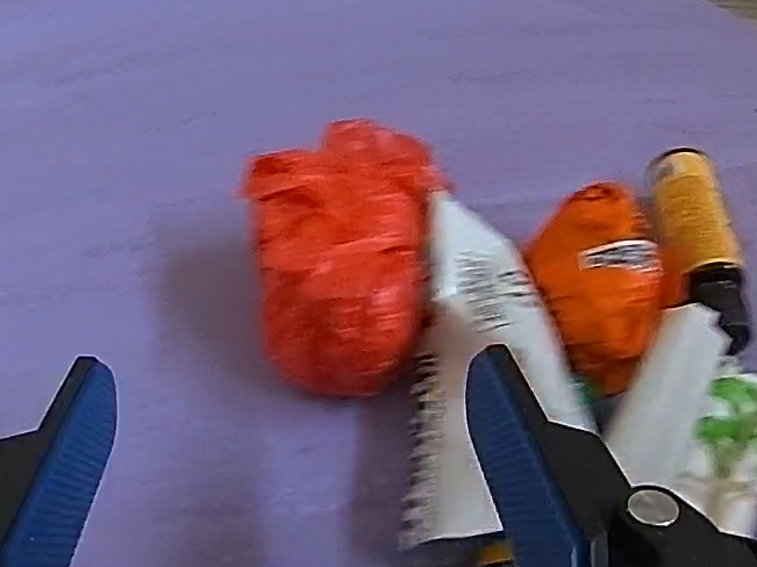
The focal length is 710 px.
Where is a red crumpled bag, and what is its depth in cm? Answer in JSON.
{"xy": [338, 271], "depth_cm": 16.0}
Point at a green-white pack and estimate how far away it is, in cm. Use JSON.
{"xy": [744, 435], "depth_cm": 13.0}
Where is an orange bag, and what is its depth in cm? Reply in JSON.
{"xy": [600, 284], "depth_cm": 15.9}
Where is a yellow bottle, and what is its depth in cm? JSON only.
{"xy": [698, 224], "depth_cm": 18.6}
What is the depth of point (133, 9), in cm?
34.0
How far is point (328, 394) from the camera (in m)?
0.17
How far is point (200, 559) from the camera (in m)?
0.14
